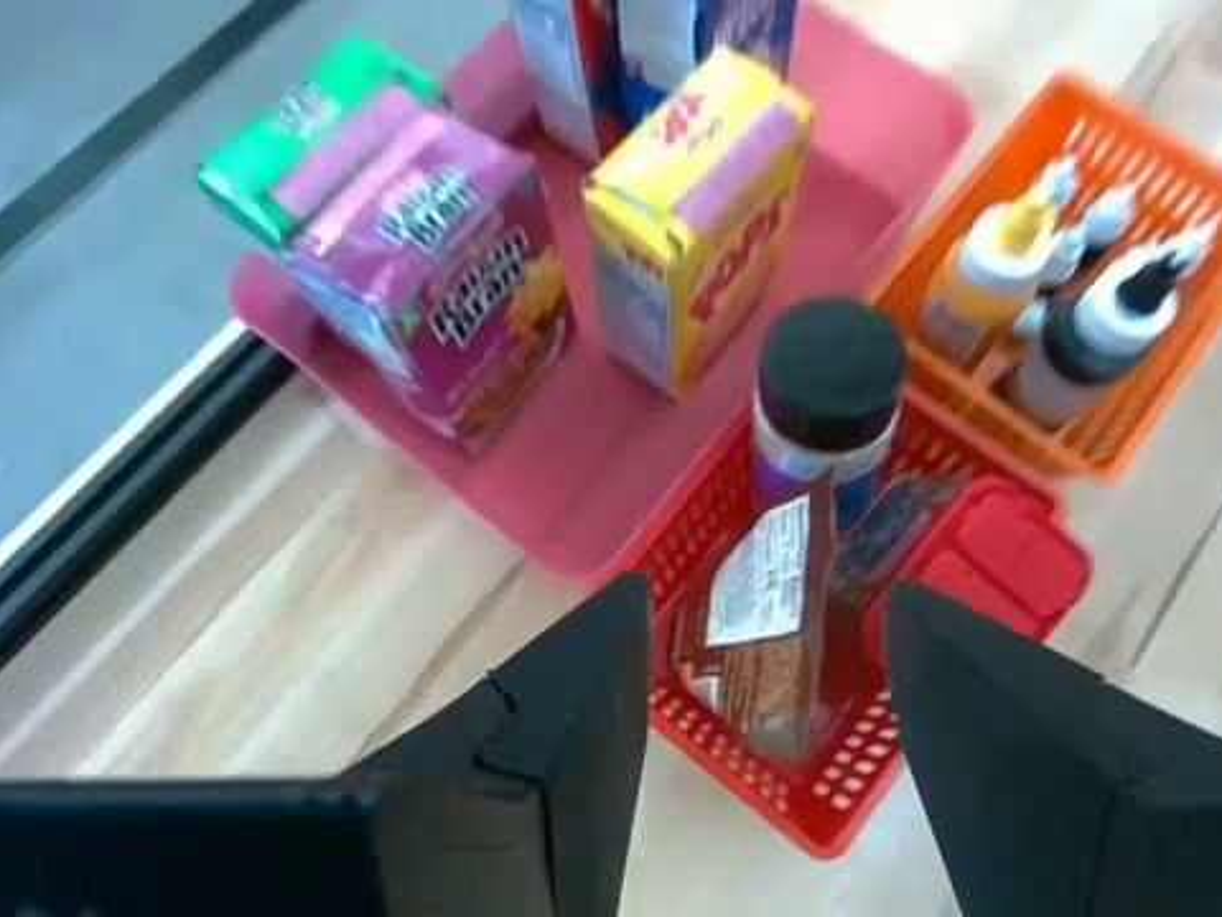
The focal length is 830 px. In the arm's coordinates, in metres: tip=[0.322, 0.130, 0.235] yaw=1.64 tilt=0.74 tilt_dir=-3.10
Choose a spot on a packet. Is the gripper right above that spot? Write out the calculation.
Packet: pixel (423, 266)
Where the gripper would land: (713, 732)
Offset right in the image ≈ -0.089 m
Offset up in the image ≈ 0.124 m
Image right, in the arm's axes = (cos(yaw), sin(yaw)) = (cos(1.64), sin(1.64)) = (-0.069, 0.998)
Image up, in the arm's axes = (-sin(yaw), cos(yaw)) = (-0.998, -0.069)
Move = offset right × image right + offset up × image up = -0.089 × (-0.069, 0.998) + 0.124 × (-0.998, -0.069) = (-0.118, -0.097) m
New position = tip + move = (0.322, 0.130) + (-0.118, -0.097) = (0.204, 0.033) m
Length of the move = √((-0.118)² + (-0.097)²) = 0.153 m
Lined up (within 0.02 m)? 0.153 ≥ 0.02, so no
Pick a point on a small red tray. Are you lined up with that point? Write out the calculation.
Small red tray: pixel (599, 444)
Where the gripper would land: (713, 732)
Offset right in the image ≈ -0.048 m
Offset up in the image ≈ 0.123 m
Image right, in the arm's axes = (cos(yaw), sin(yaw)) = (cos(1.64), sin(1.64)) = (-0.069, 0.998)
Image up, in the arm's axes = (-sin(yaw), cos(yaw)) = (-0.998, -0.069)
Move = offset right × image right + offset up × image up = -0.048 × (-0.069, 0.998) + 0.123 × (-0.998, -0.069) = (-0.119, -0.056) m
New position = tip + move = (0.322, 0.130) + (-0.119, -0.056) = (0.203, 0.074) m
Length of the move = √((-0.119)² + (-0.056)²) = 0.132 m
Lined up (within 0.02 m)? 0.132 ≥ 0.02, so no
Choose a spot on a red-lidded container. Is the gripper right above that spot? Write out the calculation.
Red-lidded container: pixel (996, 559)
Where the gripper would land: (713, 732)
Offset right in the image ≈ 0.081 m
Offset up in the image ≈ 0.043 m
Image right, in the arm's axes = (cos(yaw), sin(yaw)) = (cos(1.64), sin(1.64)) = (-0.069, 0.998)
Image up, in the arm's axes = (-sin(yaw), cos(yaw)) = (-0.998, -0.069)
Move = offset right × image right + offset up × image up = 0.081 × (-0.069, 0.998) + 0.043 × (-0.998, -0.069) = (-0.049, 0.078) m
New position = tip + move = (0.322, 0.130) + (-0.049, 0.078) = (0.273, 0.208) m
Length of the move = √((-0.049)² + 0.078²) = 0.092 m
Lined up (within 0.02 m)? 0.092 ≥ 0.02, so no
